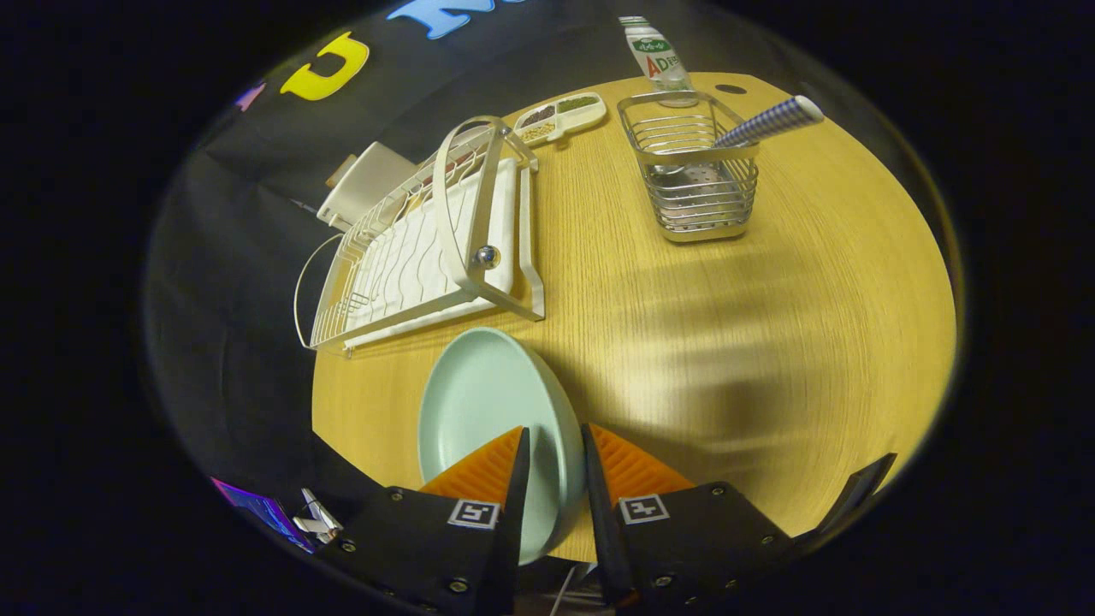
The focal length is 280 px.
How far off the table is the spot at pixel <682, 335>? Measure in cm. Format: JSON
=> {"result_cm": 0}
